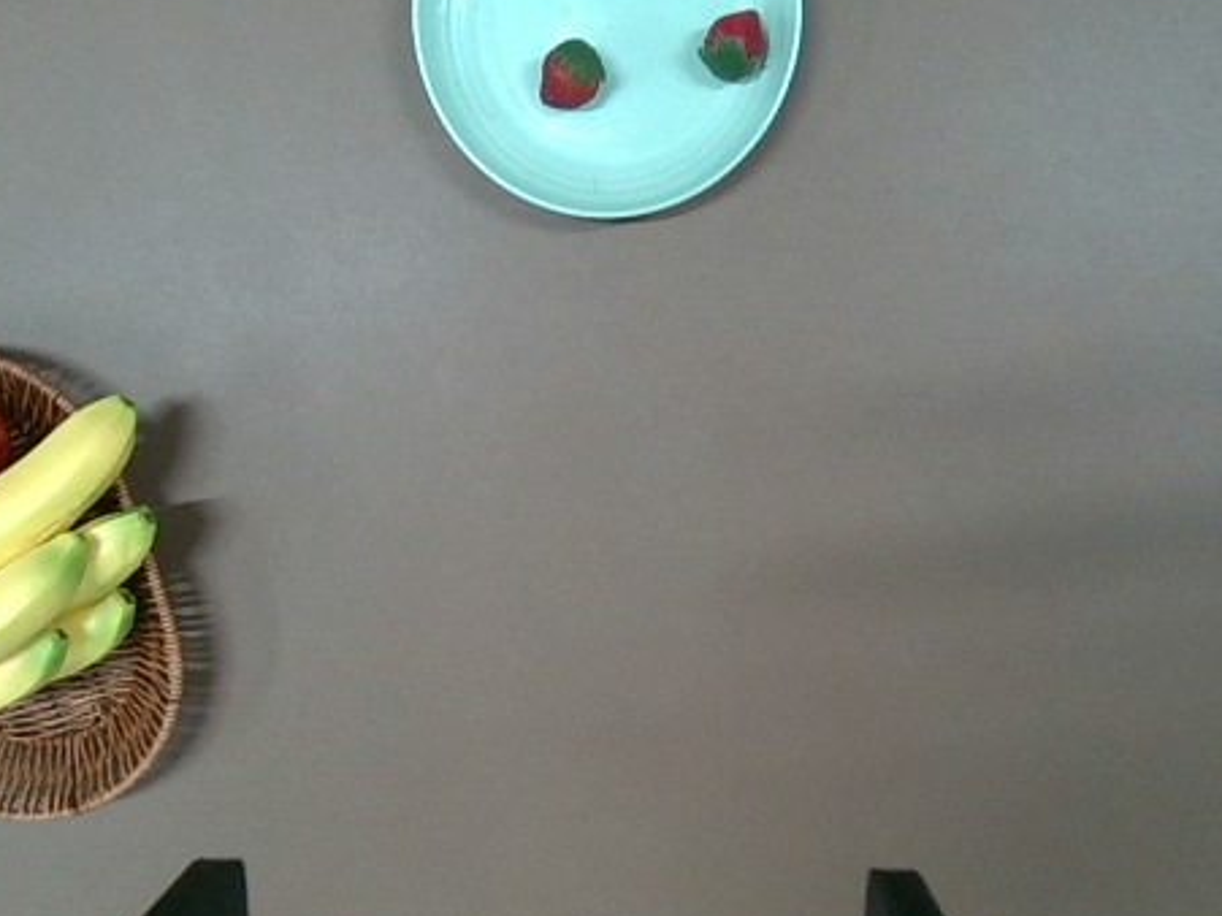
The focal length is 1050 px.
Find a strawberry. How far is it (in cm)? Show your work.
Pixel: (732, 47)
Endpoints: (700, 55), (766, 39)
Apparent size = sqrt((766 - 700)^2 + (55 - 39)^2) = 68 px
Actual size: about 3.5 cm
Depth = focal length * actual size / apparent size = 1050 * 3.5 / 68 = 54.0 cm
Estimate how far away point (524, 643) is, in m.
0.624
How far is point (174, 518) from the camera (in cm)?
61.1
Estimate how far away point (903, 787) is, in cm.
64.0
